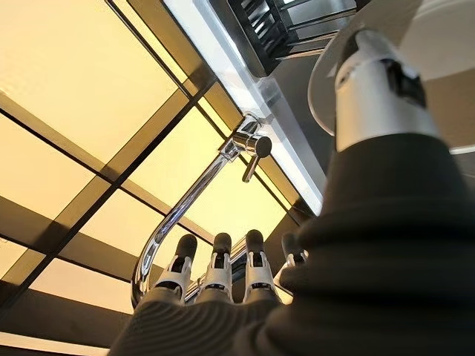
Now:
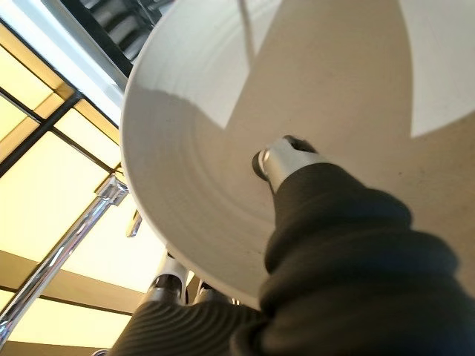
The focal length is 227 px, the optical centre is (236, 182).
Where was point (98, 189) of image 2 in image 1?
[220, 147]
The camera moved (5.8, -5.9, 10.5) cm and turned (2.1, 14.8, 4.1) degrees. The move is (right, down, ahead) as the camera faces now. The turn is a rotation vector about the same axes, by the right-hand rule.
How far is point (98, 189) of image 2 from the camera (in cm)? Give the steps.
Match in image 1: (220, 147)
Lens distortion: small
Corrected for the turn = (220, 147) rotated by (-2.1, -14.8, -4.1) degrees = (157, 157)
Shift in x = 157 - 98 = 59 px
Pixels from centre = 157 - 236 = -79 px
Depth = (focal length × move right - pixels from centre × move ahead) / shift = (227 × 5.8 - (-79) × 10.5) / 59 = (1316.6 - (-829.5)) / 59 = 2146.1 / 59 = 36.4 cm
